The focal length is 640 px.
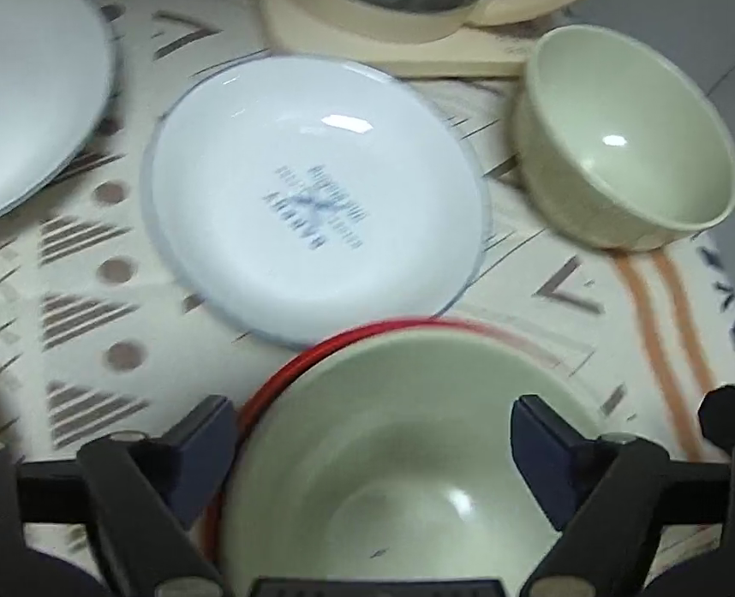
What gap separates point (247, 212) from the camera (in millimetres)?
326

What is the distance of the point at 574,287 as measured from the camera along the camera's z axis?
0.36m

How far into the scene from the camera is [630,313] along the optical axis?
0.36m

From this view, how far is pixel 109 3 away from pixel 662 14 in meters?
0.70

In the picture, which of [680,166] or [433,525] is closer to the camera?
[433,525]

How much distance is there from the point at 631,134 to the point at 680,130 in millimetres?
35

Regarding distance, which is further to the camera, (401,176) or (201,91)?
(401,176)

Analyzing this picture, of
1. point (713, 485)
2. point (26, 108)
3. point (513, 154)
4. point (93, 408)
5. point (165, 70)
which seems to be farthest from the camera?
point (513, 154)

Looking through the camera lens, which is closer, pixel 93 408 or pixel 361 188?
pixel 93 408

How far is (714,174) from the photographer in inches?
14.08

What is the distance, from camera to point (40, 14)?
0.32m

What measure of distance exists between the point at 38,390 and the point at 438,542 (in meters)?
0.19

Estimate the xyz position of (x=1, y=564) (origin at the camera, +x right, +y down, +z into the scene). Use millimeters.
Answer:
(-42, 31, 60)

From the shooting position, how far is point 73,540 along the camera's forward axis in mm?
230

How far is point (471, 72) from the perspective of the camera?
1.318ft

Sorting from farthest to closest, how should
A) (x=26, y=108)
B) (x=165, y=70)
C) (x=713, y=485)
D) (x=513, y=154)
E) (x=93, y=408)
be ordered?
(x=513, y=154) > (x=165, y=70) > (x=26, y=108) > (x=93, y=408) > (x=713, y=485)

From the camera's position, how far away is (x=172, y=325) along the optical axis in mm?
291

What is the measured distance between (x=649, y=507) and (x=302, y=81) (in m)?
0.32

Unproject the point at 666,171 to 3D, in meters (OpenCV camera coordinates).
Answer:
(0.202, -0.084, 0.392)

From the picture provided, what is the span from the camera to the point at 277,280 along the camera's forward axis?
315 millimetres

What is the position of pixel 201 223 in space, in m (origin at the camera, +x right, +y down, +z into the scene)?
(-0.084, -0.037, 0.314)

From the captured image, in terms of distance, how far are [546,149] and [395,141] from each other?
8.8 cm

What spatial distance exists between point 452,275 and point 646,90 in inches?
8.02
